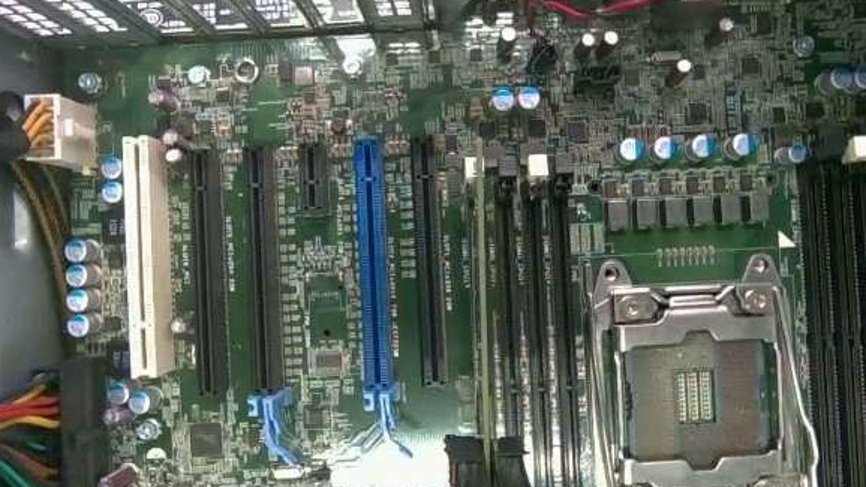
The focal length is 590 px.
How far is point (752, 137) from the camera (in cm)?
22.1
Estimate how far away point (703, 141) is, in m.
0.213
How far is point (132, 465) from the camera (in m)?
0.219
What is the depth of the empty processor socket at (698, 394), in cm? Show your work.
True span ≈ 7.8 cm
Edges: (590, 399), (801, 391)
Apparent span = √((801 − 590)² + (399 − 391)²) = 211 px
Depth = focal length × true span / apparent span = 590 × 7.8 / 211 = 21.8 cm
